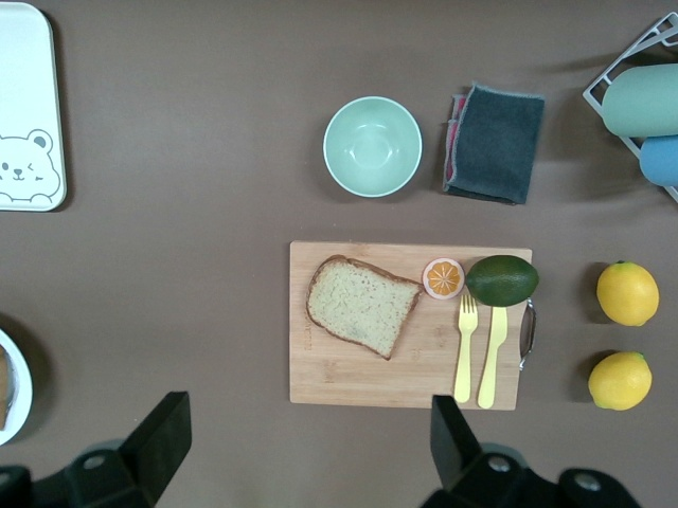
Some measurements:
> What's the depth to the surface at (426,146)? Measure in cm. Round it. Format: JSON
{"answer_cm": 55}
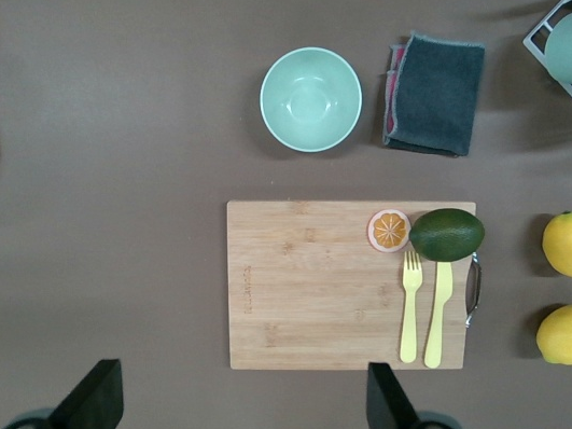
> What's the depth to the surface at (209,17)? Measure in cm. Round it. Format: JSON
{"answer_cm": 53}
